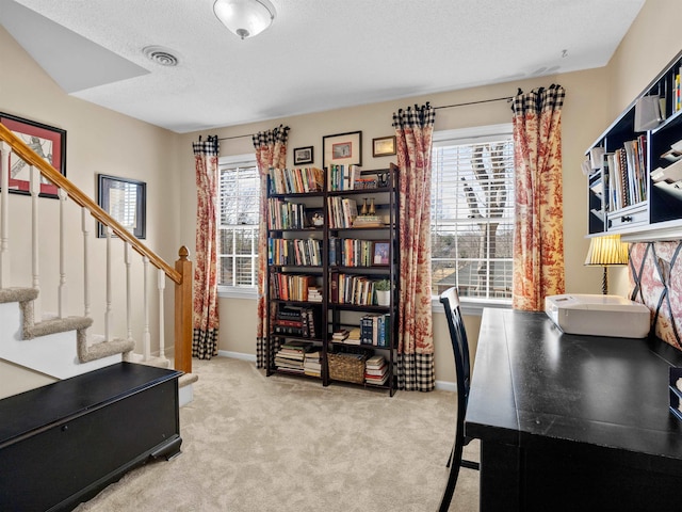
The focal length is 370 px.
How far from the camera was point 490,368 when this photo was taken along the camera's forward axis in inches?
48.2

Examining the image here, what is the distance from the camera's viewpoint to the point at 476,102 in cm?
306

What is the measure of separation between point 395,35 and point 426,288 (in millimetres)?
1900

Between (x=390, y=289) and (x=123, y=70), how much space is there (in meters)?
2.75

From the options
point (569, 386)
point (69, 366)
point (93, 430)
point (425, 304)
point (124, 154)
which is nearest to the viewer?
point (569, 386)

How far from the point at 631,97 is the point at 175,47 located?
9.42 ft

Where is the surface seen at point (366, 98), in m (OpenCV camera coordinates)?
(0.23, -1.42, 3.30)

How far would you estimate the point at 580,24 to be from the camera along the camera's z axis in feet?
7.13

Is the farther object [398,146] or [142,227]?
[142,227]

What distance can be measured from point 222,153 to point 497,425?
4.09 meters

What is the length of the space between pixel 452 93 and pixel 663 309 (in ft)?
7.40

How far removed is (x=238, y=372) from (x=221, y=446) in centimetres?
138

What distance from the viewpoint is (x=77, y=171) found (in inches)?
132

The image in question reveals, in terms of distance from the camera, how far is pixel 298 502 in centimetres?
179

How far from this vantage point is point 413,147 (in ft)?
10.3

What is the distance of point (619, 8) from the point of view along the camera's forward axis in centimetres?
201

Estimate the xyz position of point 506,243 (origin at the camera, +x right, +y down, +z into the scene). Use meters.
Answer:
(1.39, -0.10, 3.08)

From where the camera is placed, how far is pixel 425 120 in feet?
10.2

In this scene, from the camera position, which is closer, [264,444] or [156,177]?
[264,444]

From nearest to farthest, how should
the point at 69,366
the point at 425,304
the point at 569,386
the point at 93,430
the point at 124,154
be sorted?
the point at 569,386 → the point at 93,430 → the point at 69,366 → the point at 425,304 → the point at 124,154

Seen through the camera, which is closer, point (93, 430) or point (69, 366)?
point (93, 430)

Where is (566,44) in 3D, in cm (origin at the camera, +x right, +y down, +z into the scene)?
(147, -138, 238)

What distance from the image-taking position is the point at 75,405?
1756mm
